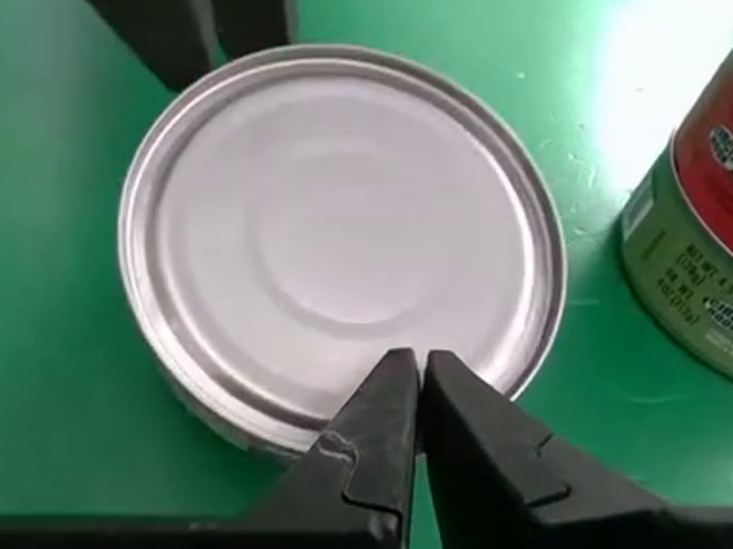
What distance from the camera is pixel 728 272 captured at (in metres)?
0.145

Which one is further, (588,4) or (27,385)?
(588,4)

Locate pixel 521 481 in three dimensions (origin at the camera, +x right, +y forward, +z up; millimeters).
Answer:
(16, 64, -21)

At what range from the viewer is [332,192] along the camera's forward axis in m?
0.117

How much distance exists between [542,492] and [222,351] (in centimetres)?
6.0

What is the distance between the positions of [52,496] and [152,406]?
25mm

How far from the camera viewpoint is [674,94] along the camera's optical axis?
23.7 centimetres

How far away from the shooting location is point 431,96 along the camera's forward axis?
0.128 m

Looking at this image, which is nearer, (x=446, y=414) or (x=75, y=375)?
(x=446, y=414)

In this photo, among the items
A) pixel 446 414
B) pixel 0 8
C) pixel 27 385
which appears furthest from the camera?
pixel 0 8

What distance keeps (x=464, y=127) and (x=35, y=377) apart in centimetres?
10.4

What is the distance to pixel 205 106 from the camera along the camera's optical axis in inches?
4.63

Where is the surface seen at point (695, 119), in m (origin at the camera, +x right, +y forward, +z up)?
(0.081, 0.153, 0.038)

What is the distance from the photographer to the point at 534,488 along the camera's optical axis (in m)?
0.063

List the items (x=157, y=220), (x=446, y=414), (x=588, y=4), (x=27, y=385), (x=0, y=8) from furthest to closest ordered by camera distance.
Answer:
(x=588, y=4) > (x=0, y=8) > (x=27, y=385) > (x=157, y=220) > (x=446, y=414)

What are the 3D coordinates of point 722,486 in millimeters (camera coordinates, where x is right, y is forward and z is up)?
(83, 143, -49)

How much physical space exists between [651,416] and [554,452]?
9.5 centimetres

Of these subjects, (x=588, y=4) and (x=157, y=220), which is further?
(x=588, y=4)

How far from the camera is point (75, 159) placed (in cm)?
16.8

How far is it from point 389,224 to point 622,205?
0.109 m

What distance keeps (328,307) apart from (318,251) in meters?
0.010

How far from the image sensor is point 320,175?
11.8cm

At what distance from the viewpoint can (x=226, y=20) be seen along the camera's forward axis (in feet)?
0.547
